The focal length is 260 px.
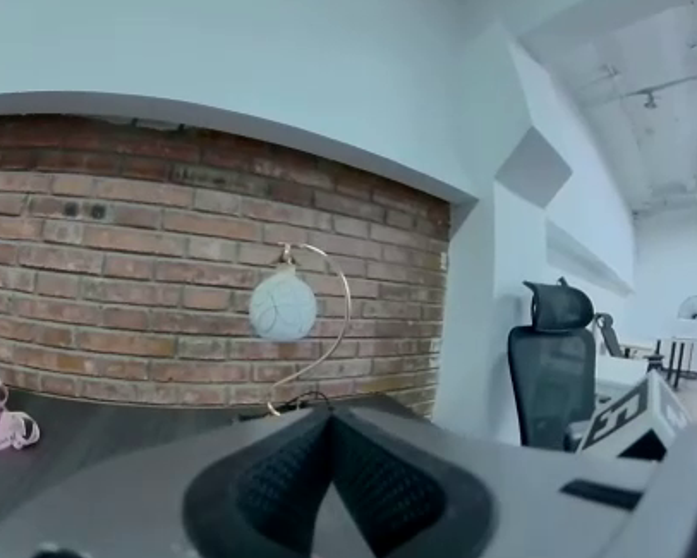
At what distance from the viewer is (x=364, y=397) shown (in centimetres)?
72.8

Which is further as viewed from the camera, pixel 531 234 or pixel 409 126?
pixel 531 234

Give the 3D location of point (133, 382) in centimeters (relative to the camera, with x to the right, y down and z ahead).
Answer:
(-49.0, 23.7, 45.9)

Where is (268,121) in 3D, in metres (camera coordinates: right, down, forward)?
(-0.168, -0.341, 0.492)

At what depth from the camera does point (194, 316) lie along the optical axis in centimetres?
53.7

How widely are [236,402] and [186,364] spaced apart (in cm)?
15.5

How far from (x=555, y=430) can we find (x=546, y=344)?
0.886 feet

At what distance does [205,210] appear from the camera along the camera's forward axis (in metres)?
0.551

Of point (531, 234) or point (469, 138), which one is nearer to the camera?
point (469, 138)

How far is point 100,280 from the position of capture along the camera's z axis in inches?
17.10

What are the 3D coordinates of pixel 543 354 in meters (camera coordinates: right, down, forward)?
(0.593, 0.226, 0.672)

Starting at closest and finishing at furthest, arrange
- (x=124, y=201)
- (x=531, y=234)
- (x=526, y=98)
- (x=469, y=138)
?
(x=124, y=201)
(x=526, y=98)
(x=469, y=138)
(x=531, y=234)

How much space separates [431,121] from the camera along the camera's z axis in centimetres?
72.4

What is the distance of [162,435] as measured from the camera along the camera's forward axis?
384mm

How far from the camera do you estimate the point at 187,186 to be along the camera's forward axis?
1.740ft

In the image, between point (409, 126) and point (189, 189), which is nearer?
point (189, 189)

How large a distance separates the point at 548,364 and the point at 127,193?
1225mm

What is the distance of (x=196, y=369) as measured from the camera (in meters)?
0.532

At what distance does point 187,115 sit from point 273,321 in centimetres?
48.3

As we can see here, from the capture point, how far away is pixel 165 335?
504mm

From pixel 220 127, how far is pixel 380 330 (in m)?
0.696

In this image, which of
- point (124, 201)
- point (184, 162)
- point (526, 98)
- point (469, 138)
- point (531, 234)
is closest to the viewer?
point (124, 201)

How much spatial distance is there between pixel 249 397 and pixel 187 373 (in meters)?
0.163
